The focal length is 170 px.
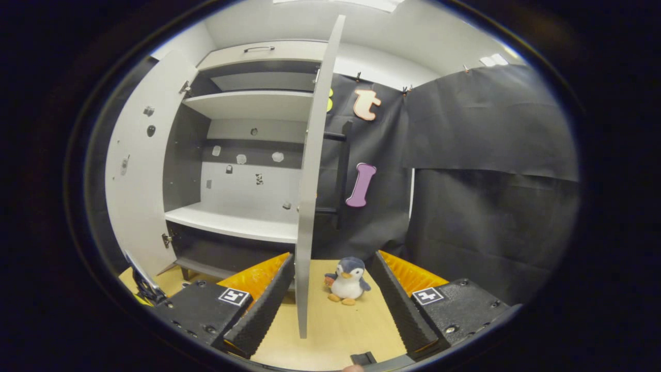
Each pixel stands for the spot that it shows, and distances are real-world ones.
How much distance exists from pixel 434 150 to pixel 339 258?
98.7 centimetres

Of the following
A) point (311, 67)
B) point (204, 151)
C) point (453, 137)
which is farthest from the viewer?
point (453, 137)

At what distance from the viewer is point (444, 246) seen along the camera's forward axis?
0.696 meters

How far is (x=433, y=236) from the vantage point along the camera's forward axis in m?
0.778

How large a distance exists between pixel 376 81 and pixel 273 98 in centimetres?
99.8

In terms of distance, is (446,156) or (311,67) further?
(446,156)

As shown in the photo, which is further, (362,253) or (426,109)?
(362,253)

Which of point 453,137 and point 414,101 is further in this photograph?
point 414,101

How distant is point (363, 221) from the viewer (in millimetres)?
1040

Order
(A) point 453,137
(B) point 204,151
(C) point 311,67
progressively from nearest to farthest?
(C) point 311,67 → (B) point 204,151 → (A) point 453,137

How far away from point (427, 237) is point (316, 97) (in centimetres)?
98.5

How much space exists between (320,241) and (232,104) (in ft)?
3.159

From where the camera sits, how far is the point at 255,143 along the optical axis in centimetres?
57.1

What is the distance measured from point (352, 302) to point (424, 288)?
64.2 centimetres

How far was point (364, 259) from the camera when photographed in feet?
3.485

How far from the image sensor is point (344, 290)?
0.538m

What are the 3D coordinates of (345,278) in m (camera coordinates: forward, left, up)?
(0.528, -0.050, -0.374)

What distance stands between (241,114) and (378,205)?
0.948 metres

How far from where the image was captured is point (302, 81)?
1.667 ft

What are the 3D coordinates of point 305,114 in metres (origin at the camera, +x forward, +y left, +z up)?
(0.527, 0.092, 0.300)

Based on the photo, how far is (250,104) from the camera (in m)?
0.422

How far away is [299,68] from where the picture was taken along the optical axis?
415mm

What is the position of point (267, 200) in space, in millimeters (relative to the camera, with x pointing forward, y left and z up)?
(602, 248, -50)
